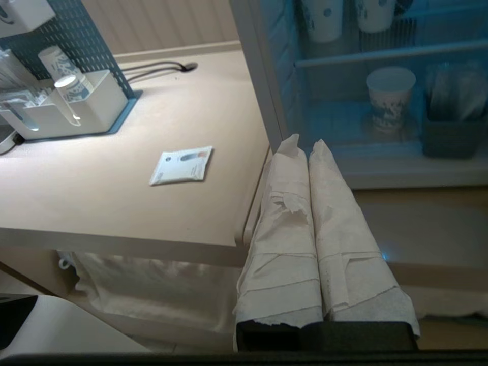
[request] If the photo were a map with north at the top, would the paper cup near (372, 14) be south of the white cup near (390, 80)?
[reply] No.
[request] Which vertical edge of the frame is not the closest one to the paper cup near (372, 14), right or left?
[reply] Left.
